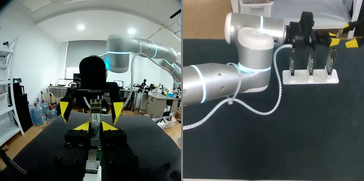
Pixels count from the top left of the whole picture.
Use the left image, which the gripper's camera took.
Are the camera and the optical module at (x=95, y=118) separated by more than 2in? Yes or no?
Yes.
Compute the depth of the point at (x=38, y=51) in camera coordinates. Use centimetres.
Roughly 175.7cm.
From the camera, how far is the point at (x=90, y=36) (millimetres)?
Maybe 2438mm.
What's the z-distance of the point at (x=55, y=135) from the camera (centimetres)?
30.9cm or so.
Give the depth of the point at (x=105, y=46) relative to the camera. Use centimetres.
Approximately 269.0cm.
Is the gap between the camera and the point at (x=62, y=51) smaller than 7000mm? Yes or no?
Yes.
